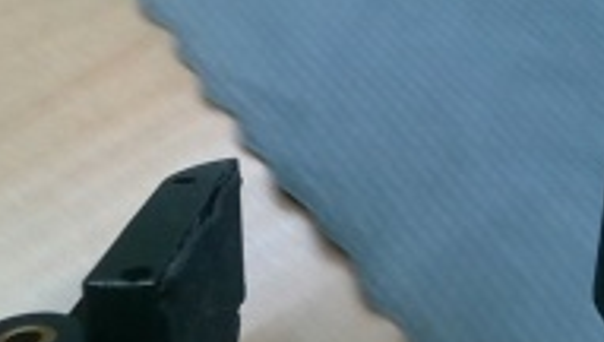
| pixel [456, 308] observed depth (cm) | 12.5 |
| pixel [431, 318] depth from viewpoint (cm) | 12.4 |
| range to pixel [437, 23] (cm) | 16.1 |
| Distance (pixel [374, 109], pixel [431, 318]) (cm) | 4.7 |
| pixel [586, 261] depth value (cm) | 13.1 |
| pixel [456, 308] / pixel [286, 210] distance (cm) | 3.7 |
